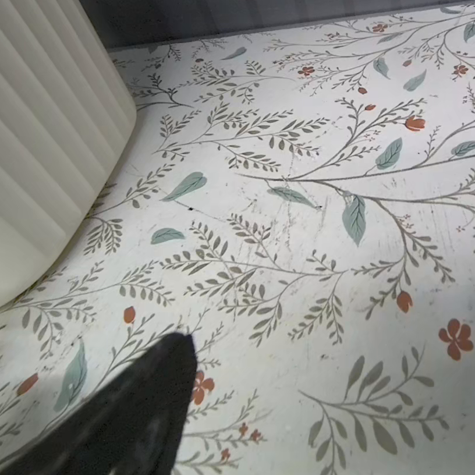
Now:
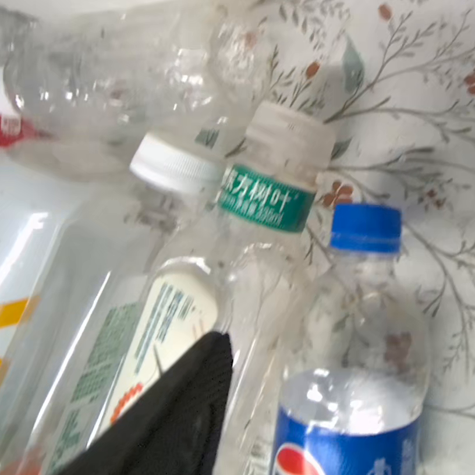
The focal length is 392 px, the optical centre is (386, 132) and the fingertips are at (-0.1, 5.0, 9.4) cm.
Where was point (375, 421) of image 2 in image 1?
out of view
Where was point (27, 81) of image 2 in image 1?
out of view
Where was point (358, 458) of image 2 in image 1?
out of view
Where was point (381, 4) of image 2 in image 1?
[128, 307]
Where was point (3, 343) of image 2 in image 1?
out of view
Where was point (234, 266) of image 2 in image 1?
out of view
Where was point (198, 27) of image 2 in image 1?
out of view
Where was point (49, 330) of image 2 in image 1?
out of view
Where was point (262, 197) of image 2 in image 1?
out of view
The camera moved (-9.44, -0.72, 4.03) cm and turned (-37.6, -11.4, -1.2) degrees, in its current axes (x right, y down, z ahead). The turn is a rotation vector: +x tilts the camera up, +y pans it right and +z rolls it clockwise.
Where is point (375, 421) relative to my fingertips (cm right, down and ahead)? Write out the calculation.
In image 1: out of view, so can't triangulate
Estimated depth ≈ 13.5 cm
Right of the camera ≈ -0.4 cm
Down from the camera ≈ 9.3 cm
From the fingertips = (right, down, depth) - fingertips = (-0.4, 9.3, 13.5) - (-0.1, 5.0, 9.4) = (-0.3, 4.3, 4.1) cm
Between the fingers? no
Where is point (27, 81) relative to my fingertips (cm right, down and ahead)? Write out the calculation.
In image 1: out of view, so can't triangulate
Estimated depth ≈ 19.6 cm
Right of the camera ≈ -18.0 cm
Down from the camera ≈ -2.4 cm
From the fingertips = (right, down, depth) - fingertips = (-18.0, -2.4, 19.6) - (-0.1, 5.0, 9.4) = (-17.9, -7.4, 10.2) cm
Between the fingers? no
